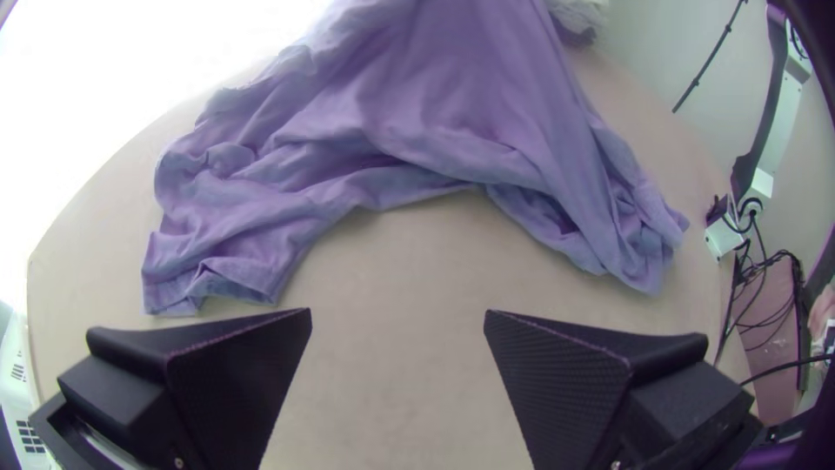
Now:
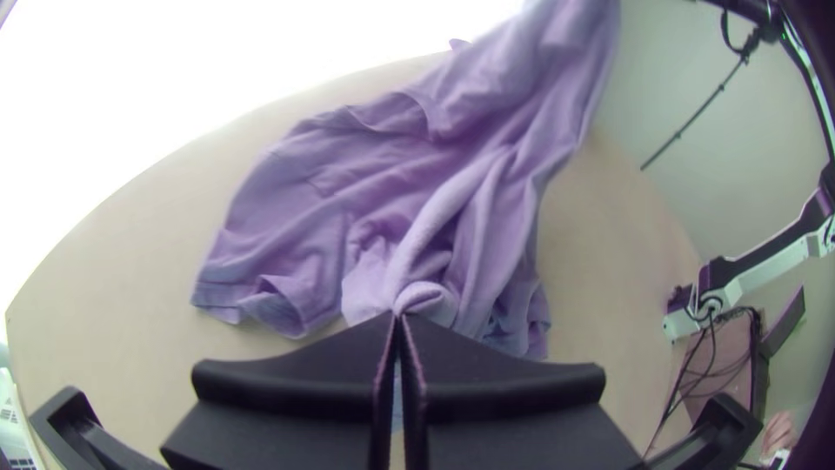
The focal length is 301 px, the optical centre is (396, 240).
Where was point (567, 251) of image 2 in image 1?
hidden
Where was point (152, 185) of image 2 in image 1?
[181, 114]
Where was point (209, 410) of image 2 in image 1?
on the gripper
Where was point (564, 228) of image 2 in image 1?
hidden
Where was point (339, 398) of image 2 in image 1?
on the gripper
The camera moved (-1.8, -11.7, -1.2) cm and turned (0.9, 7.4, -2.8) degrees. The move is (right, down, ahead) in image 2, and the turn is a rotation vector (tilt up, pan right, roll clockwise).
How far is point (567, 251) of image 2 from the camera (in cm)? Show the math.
Same point in image 1: hidden, so can't triangulate
Depth by eye ≈ 34.8 cm
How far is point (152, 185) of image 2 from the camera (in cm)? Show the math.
Same point in image 1: (181, 114)
Lens distortion: too large to triangulate
Depth by eye ≈ 28.3 cm
